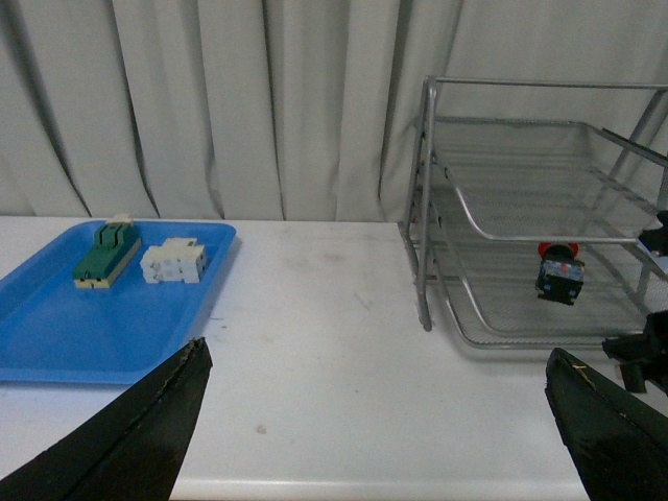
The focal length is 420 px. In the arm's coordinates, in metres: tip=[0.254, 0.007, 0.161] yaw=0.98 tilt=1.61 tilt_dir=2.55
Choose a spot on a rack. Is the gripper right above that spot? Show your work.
Rack: at (476, 213)
Spot straight below the gripper: below the picture
Offset right in the picture ~ 0.126 m
Offset up in the picture ~ 0.279 m
Picture right, in the arm's axes = (cos(yaw), sin(yaw)) = (cos(0.98), sin(0.98)) = (0.557, 0.830)
Picture up, in the arm's axes = (-sin(yaw), cos(yaw)) = (-0.830, 0.557)
Move = offset right * picture right + offset up * picture up = 0.126 * (0.557, 0.830) + 0.279 * (-0.830, 0.557) = (-0.161, 0.260) m
New position = tip + move = (0.254, 0.007) + (-0.161, 0.260) = (0.093, 0.267) m
Length of the move = sqrt((-0.161)**2 + 0.260**2) = 0.306 m
Lined up (within 0.02 m)? 0.306 >= 0.02, so no
